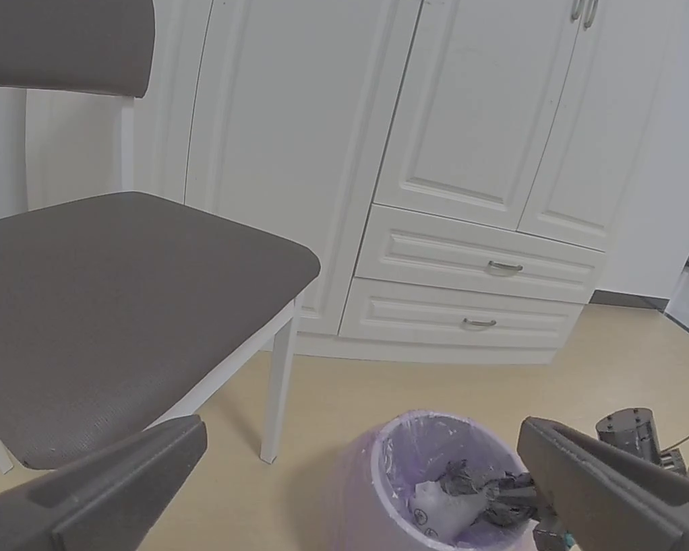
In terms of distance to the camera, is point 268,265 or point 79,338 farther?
point 268,265

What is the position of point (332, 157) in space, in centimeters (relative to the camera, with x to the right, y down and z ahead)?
(-2.6, -24.5, 70.1)

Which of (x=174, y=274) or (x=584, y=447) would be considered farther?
(x=174, y=274)

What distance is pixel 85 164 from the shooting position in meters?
0.621

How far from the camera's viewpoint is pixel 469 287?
0.900 metres

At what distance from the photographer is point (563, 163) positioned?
0.774 metres

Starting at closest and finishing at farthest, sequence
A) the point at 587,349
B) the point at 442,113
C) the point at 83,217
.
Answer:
the point at 83,217 → the point at 442,113 → the point at 587,349

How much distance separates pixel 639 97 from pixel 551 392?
36.33 inches

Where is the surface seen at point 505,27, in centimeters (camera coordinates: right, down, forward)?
(34.7, -53.4, 60.6)

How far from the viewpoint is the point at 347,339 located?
933 mm

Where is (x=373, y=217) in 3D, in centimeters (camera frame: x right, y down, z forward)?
(6.3, -12.9, 77.3)

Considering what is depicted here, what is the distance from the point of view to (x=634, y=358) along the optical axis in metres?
1.283

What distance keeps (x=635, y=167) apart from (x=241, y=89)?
1.079 metres

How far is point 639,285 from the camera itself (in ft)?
5.984

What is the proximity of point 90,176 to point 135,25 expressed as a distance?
358 millimetres

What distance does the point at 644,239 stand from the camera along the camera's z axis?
1.657 m

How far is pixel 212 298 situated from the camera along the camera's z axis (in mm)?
305

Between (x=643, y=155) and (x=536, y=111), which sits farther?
(x=643, y=155)

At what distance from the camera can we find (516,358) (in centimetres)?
107.2

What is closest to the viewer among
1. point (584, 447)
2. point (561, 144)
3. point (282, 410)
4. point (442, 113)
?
point (584, 447)

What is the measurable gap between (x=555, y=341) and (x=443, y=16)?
103.6 centimetres

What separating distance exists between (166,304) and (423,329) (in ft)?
2.540

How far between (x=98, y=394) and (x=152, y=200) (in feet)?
1.280
